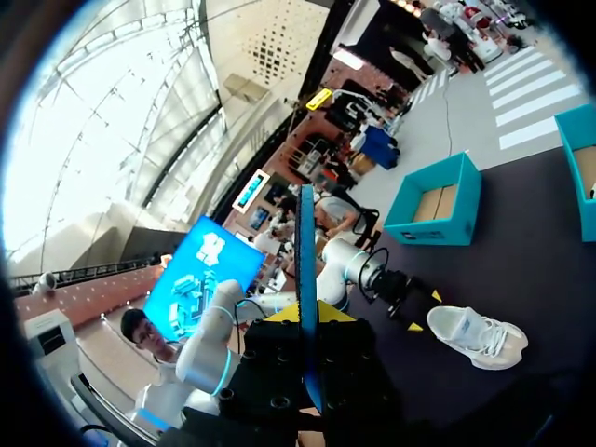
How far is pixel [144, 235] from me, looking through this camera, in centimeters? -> 405.4 centimeters
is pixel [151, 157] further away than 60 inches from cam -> yes
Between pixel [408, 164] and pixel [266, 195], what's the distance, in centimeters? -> 510.6 centimeters
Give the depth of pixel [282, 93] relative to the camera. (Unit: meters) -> 5.632 meters
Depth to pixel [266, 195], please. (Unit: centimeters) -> 684.6 centimeters
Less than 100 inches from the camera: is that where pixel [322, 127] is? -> no
